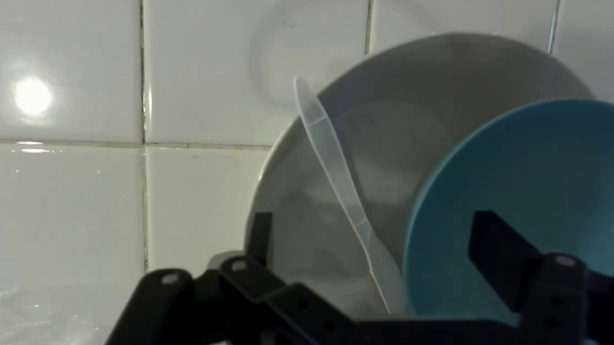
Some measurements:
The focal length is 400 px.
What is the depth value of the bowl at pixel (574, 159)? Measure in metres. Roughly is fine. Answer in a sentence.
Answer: Seen from the camera, the bowl at pixel (574, 159) lies at a depth of 0.21 m.
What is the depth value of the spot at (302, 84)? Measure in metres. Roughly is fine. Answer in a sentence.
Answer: Seen from the camera, the spot at (302, 84) lies at a depth of 0.17 m.
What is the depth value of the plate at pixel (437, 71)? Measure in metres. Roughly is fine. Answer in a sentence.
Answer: Seen from the camera, the plate at pixel (437, 71) lies at a depth of 0.20 m.
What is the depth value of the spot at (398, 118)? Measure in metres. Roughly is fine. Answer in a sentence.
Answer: Seen from the camera, the spot at (398, 118) lies at a depth of 0.21 m.
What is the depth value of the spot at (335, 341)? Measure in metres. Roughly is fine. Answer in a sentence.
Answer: Seen from the camera, the spot at (335, 341) lies at a depth of 0.08 m.
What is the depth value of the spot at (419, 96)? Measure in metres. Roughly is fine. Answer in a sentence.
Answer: Seen from the camera, the spot at (419, 96) lies at a depth of 0.21 m.
